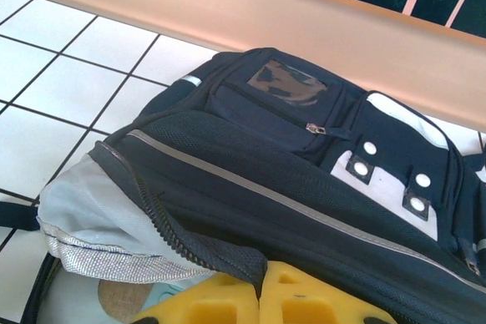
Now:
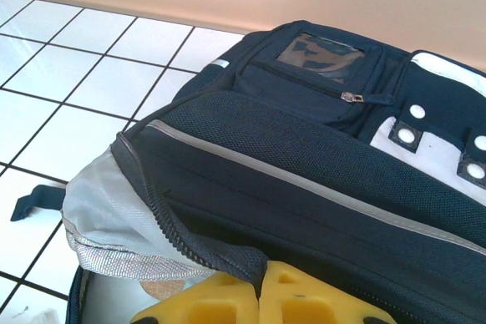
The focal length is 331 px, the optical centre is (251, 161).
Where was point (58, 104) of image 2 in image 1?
[4, 104]
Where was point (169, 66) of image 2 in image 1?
[132, 74]
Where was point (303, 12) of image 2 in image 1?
[270, 35]
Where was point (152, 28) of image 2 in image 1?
[113, 30]
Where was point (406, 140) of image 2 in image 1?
[360, 173]
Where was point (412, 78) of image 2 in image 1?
[367, 116]
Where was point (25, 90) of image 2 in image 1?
out of view
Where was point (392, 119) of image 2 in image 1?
[349, 153]
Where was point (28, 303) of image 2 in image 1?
out of view
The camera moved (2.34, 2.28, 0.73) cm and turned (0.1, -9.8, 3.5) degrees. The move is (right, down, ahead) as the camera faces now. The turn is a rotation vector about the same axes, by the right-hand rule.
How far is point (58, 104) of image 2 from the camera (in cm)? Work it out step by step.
Match in image 1: (4, 104)
Lens distortion: small
With the camera's turn undone = (4, 104) rotated by (-0.1, 9.8, -3.5) degrees = (80, 122)
Parallax in x = 80 − 58 = 22 px
Pixels from centre = 80 − 251 = -171 px
Depth = (focal length × move right − pixels from centre × move ahead) ÷ parallax = (331 × 2.34 − (-171) × 0.73) ÷ 22 = (774.54 − (-124.83)) ÷ 22 = 899.37 ÷ 22 = 40.9 cm
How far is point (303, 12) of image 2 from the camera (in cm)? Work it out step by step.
Match in image 1: (270, 35)
Lens distortion: small
With the camera's turn undone = (270, 35) rotated by (-0.1, 9.8, -3.5) degrees = (320, 30)
Parallax in y = 30 − 12 = 18 px
Pixels from centre = 30 − 161 = -131 px
Depth = (focal length × move down − pixels from centre × move ahead) ÷ parallax = (331 × 2.28 − (-131) × 0.73) ÷ 18 = (754.68 − (-95.63)) ÷ 18 = 850.31 ÷ 18 = 47.2 cm
